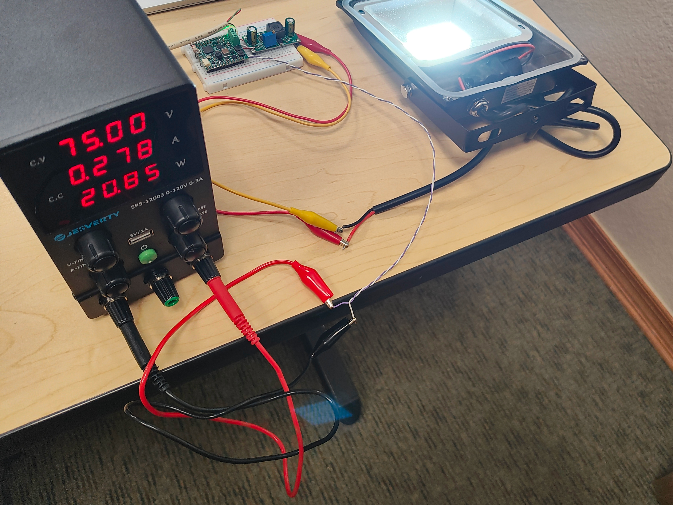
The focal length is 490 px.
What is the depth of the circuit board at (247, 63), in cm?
39.2
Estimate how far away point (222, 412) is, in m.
0.278
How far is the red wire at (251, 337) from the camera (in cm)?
30.9
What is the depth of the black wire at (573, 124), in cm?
39.4
